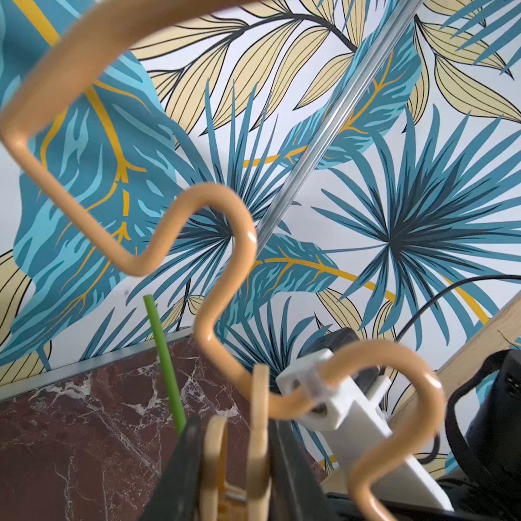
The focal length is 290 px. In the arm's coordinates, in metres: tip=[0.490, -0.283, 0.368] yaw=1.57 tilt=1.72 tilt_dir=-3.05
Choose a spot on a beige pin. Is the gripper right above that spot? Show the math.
Beige pin: at (258, 406)
Where the gripper would land: (235, 424)
Gap right in the picture ≈ 0.001 m
Gap up in the picture ≈ -0.004 m
Picture right, in the arm's axes = (cos(yaw), sin(yaw)) = (cos(1.57), sin(1.57)) = (0.001, 1.000)
Picture up, in the arm's axes = (-sin(yaw), cos(yaw)) = (-1.000, 0.001)
Move = gap right · picture right + gap up · picture up = 0.001 · (0.001, 1.000) + (-0.004) · (-1.000, 0.001) = (0.004, 0.001) m
New position = tip + move = (0.490, -0.283) + (0.004, 0.001) = (0.494, -0.282) m
Distance to move = √(0.004² + 0.001²) = 0.004 m
Lined up (within 0.02 m)? 0.004 < 0.02, so yes
